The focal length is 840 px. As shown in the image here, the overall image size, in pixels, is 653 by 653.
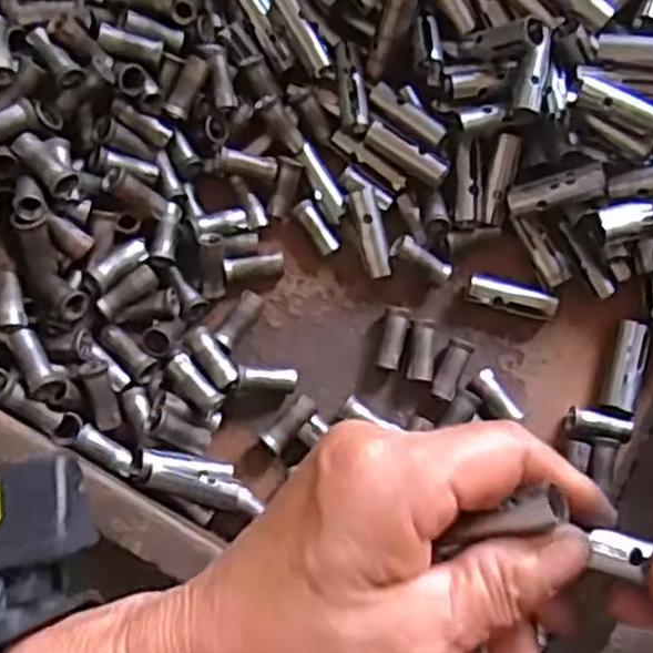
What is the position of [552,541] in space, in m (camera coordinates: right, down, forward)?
(0.060, 0.057, 0.224)

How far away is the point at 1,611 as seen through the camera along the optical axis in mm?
213

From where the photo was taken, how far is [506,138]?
340 mm

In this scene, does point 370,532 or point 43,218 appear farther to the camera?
point 43,218

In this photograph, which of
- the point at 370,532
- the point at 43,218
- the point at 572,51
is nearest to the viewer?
the point at 370,532

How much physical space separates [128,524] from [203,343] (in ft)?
0.254

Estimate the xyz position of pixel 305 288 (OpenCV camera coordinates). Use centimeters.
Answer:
(-0.9, -1.6, 35.1)

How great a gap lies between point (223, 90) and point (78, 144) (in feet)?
0.203

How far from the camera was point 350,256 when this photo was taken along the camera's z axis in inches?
13.84

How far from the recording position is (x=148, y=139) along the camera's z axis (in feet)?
1.087

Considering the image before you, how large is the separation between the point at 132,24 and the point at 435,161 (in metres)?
0.131

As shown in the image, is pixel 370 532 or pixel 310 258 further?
pixel 310 258

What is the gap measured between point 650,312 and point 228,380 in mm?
175

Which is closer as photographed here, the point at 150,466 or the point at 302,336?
the point at 150,466

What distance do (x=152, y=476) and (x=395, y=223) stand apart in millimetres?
140

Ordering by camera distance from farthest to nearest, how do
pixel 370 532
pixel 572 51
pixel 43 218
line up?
pixel 572 51, pixel 43 218, pixel 370 532

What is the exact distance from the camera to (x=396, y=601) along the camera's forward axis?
20.8 centimetres

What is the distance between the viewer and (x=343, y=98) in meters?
0.347

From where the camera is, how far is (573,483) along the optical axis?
0.748 feet

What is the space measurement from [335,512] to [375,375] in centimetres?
14.1

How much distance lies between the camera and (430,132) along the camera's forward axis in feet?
1.114

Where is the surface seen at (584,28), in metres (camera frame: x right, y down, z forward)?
(0.103, -0.119, 0.329)

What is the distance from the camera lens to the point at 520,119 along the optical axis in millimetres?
333
